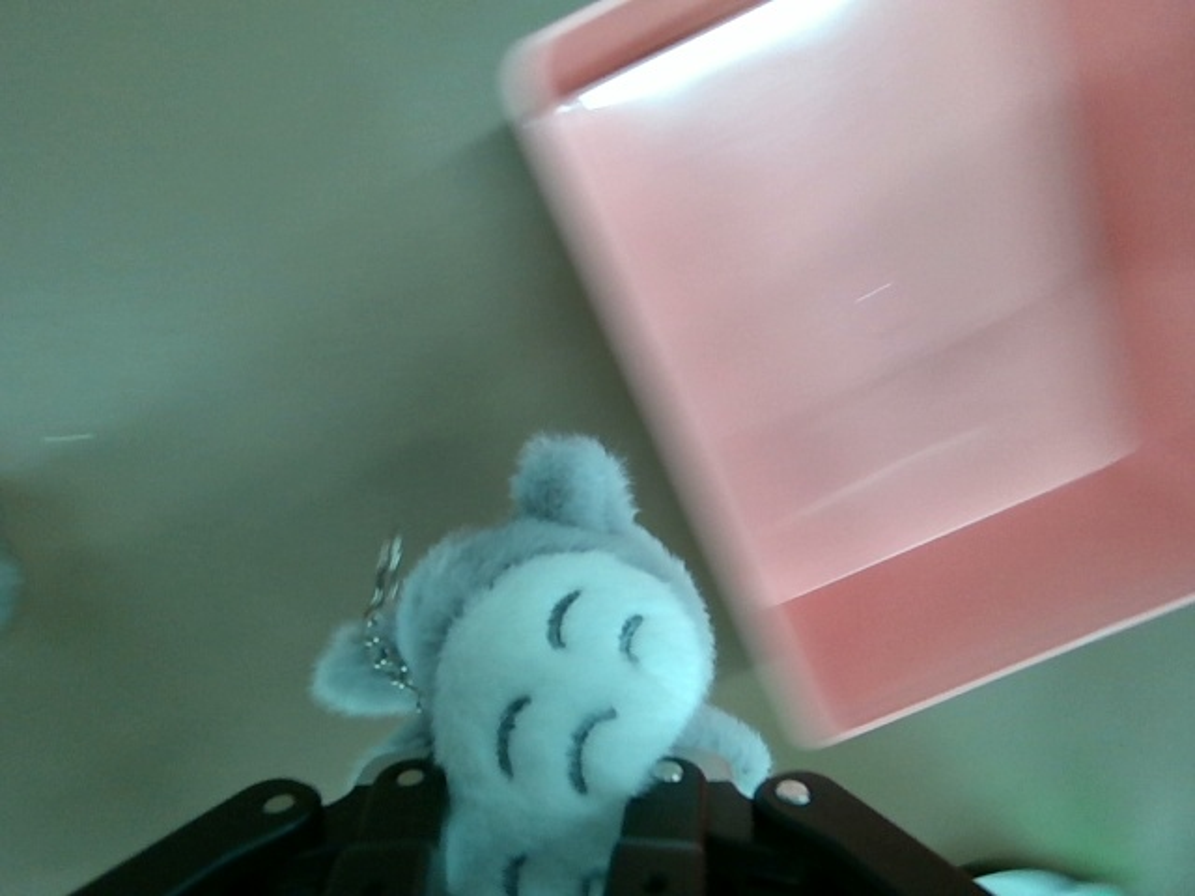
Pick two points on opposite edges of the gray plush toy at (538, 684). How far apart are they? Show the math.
True size ≈ 5.2 cm
Edge pixels: (431, 755), (691, 583)
Apparent size = √((691 − 431)² + (755 − 583)²) = 312 px
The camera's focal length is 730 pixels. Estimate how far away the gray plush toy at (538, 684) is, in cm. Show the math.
Distance = focal length × true size / apparent size = 730 × 5.2 / 312 = 12.2 cm
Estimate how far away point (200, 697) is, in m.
0.42
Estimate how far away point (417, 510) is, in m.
0.39
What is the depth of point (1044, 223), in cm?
35.2
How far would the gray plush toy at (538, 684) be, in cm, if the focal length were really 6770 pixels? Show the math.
Distance = focal length × true size / apparent size = 6770 × 5.2 / 312 = 112.8 cm
